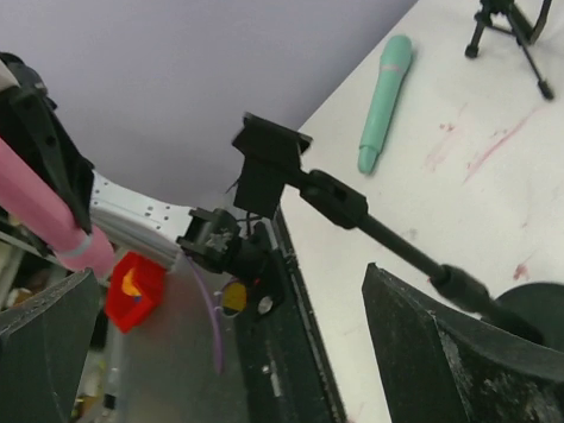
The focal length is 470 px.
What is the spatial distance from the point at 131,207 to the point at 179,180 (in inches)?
11.34

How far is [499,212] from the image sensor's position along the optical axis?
497mm

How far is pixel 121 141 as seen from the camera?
0.909m

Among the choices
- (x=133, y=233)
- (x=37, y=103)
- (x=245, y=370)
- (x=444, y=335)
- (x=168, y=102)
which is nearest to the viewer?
(x=444, y=335)

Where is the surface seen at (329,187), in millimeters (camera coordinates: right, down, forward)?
(26, -14, 263)

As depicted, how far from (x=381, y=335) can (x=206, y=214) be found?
0.592 metres

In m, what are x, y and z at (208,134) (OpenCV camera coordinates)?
(-0.149, -0.155, 0.939)

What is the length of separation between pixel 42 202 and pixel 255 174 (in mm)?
176

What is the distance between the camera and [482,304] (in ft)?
1.104

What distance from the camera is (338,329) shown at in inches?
23.00

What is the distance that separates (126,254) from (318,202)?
936 millimetres

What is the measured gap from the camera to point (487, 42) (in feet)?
2.096

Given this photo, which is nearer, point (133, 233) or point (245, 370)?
point (245, 370)

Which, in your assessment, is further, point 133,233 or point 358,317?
point 133,233

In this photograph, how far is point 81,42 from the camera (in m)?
0.790

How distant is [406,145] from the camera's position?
658mm

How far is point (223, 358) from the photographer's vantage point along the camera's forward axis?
2.412ft
